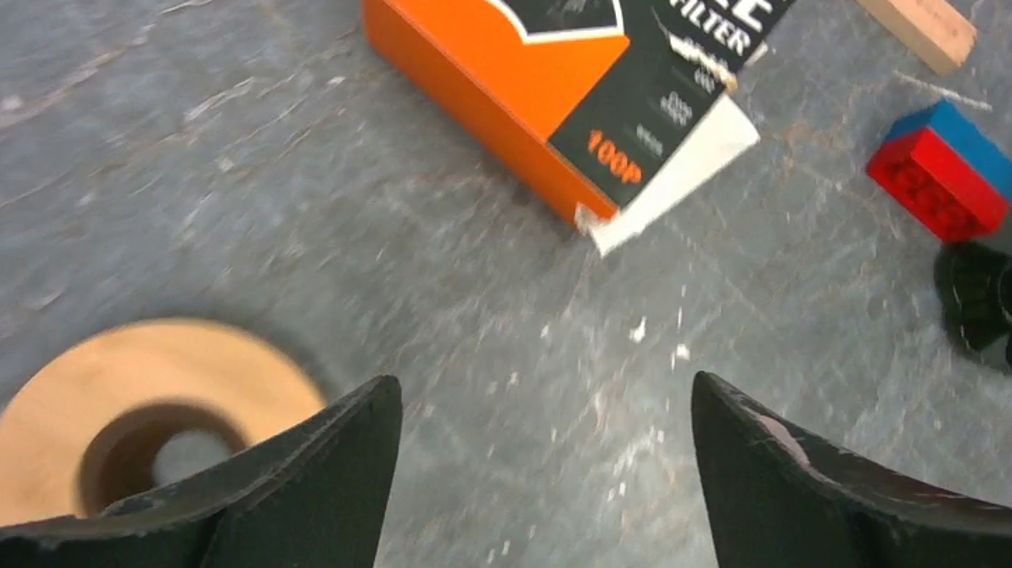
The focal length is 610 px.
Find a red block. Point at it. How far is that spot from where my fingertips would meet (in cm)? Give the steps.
Where the fingertips would meet: at (543, 389), depth: about 14.9 cm
Red block: at (918, 168), depth: about 30.5 cm
Ahead = object depth - fingertip depth = 30.5 - 14.9 = 15.6 cm
Right of the fingertips: about 18.9 cm
Down from the fingertips: about -9.2 cm
Total distance = sqrt(ahead^2 + right^2 + down^2) = sqrt(15.6^2 + 18.9^2 + (-9.2)^2) = 26.2 cm
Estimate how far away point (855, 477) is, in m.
0.084
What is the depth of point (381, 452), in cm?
13.0
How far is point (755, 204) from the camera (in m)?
0.311
